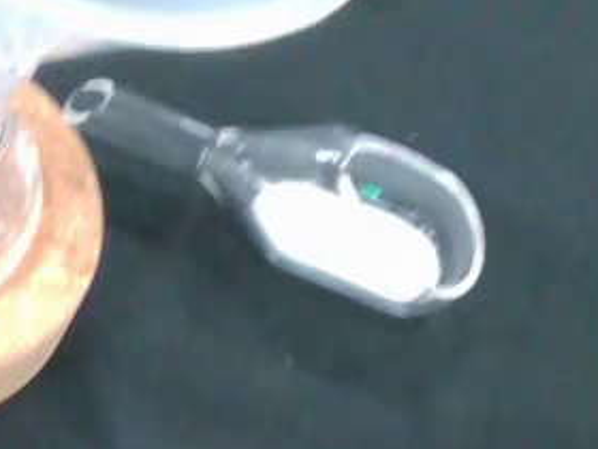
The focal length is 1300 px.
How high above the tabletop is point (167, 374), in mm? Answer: Its height is 0 mm.
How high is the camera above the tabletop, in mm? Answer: The camera is at 269 mm.
